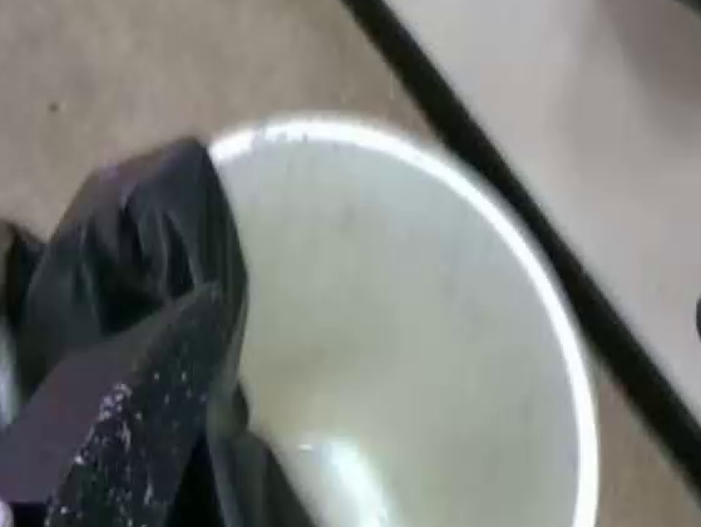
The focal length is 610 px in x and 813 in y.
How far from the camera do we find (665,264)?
23.30 inches

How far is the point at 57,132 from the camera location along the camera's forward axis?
0.670 meters

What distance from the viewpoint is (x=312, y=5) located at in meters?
0.804

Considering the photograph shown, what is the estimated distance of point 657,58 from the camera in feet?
1.746

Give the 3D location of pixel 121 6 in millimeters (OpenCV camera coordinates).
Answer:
(-264, -224, 751)

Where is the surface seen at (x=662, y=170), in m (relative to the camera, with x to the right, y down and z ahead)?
(0.304, -0.068, 0.563)

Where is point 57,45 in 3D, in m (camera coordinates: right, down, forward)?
(-0.319, -0.180, 0.715)

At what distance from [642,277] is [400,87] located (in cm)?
33.9

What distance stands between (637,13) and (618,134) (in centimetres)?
9.5

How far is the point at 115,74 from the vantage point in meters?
0.711

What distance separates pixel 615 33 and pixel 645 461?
33.0 cm

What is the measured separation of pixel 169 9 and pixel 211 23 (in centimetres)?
4.9

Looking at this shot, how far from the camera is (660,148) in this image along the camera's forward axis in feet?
1.829

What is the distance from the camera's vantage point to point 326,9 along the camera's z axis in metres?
0.806

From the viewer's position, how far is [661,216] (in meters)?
0.580

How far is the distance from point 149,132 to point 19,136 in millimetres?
123

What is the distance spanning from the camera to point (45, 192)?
0.637 metres
